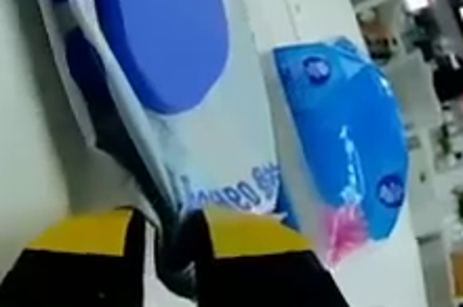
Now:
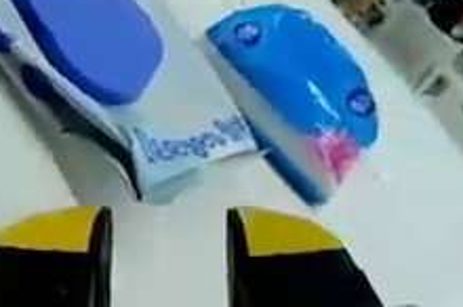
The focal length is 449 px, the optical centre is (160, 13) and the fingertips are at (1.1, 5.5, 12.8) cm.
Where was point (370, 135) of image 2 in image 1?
[385, 230]
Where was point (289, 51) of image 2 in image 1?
[349, 107]
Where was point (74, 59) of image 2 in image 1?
[132, 36]
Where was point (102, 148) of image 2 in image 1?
[133, 178]
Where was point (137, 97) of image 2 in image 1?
[187, 112]
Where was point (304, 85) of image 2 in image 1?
[343, 145]
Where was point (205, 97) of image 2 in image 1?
[251, 134]
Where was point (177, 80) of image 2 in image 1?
[231, 103]
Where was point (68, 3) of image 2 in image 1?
out of view
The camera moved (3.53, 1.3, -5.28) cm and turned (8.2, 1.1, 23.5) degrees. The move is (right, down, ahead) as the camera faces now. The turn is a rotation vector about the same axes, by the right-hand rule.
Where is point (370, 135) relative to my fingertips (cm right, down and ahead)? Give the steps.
In image 1: (385, 230)
Lens distortion: too large to triangulate
Depth ≈ 26.5 cm
Right of the camera ≈ 13.9 cm
Down from the camera ≈ 8.0 cm
Offset = (right, down, depth) - fingertips = (13.9, 8.0, 26.5) - (1.1, 5.5, 12.8) = (12.8, 2.5, 13.7) cm
Between the fingers? no
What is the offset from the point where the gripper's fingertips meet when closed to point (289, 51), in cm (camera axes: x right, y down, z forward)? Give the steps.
In image 1: (349, 107)
Lens distortion: too large to triangulate
Depth ≈ 27.9 cm
Right of the camera ≈ 8.3 cm
Down from the camera ≈ 2.5 cm
Offset = (right, down, depth) - fingertips = (8.3, 2.5, 27.9) - (1.1, 5.5, 12.8) = (7.2, -3.0, 15.1) cm
Between the fingers? no
